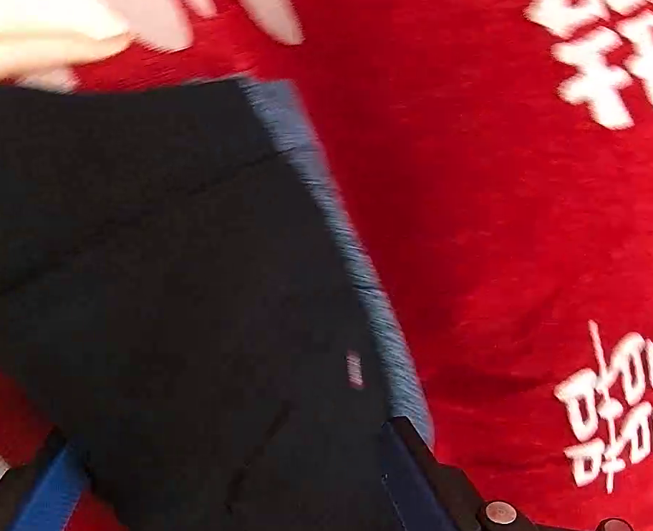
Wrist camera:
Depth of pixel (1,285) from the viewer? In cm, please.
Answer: 8.5 cm or so.
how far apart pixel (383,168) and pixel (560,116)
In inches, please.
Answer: Roughly 4.6 in in a straight line.
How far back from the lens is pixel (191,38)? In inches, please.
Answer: 8.4 in from the camera.
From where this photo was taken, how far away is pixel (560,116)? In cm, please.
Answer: About 22.6 cm.
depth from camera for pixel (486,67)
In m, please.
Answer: 0.221 m, roughly.
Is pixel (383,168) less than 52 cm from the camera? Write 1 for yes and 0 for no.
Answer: 1
